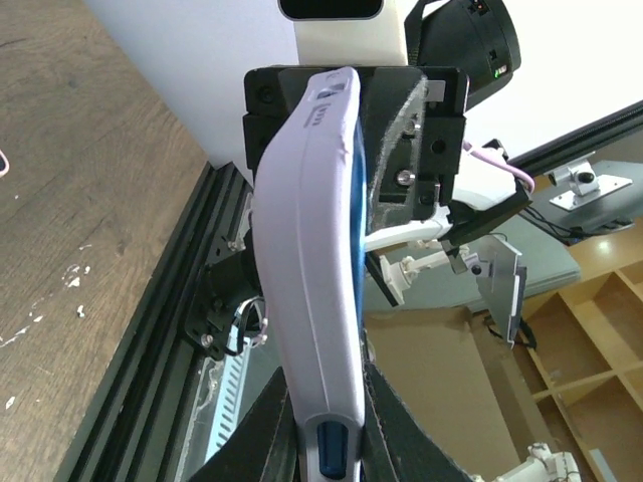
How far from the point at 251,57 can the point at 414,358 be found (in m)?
3.261

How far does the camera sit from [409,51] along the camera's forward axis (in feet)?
0.743

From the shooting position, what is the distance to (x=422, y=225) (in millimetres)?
502

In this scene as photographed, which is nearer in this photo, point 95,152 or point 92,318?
point 92,318

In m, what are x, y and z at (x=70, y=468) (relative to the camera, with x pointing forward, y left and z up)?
(0.287, 0.188, -0.165)

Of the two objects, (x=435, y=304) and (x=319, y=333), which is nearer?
(x=319, y=333)

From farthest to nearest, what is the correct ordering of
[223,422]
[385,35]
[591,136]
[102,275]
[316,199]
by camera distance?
[591,136]
[223,422]
[102,275]
[385,35]
[316,199]

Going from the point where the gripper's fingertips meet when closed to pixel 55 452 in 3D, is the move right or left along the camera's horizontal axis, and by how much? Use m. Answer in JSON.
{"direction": "left", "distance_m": 0.195}

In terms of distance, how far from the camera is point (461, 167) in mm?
379

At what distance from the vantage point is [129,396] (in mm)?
355

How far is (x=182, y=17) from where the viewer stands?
23.77 inches

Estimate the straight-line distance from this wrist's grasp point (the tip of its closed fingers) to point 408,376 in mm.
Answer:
3556

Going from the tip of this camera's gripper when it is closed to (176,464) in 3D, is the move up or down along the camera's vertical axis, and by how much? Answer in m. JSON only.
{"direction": "down", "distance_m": 0.169}

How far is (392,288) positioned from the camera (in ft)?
4.858

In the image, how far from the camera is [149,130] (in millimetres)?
558

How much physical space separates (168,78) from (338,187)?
0.703 meters

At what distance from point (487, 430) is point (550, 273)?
4.828 feet

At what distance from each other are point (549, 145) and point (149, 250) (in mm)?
732

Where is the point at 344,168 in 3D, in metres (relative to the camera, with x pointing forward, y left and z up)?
(0.062, -0.003, 0.012)

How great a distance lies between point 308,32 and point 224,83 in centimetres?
56.3

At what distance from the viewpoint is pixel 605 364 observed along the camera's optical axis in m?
3.360

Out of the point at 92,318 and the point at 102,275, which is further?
the point at 102,275

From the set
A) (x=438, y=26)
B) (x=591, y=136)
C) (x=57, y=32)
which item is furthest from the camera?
(x=591, y=136)

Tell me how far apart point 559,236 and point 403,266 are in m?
0.905

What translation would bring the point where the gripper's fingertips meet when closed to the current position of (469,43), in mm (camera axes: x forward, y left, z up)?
(123, -80, 147)

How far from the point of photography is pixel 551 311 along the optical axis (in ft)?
12.816

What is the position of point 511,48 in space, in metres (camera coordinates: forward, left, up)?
(0.219, -0.105, 0.110)
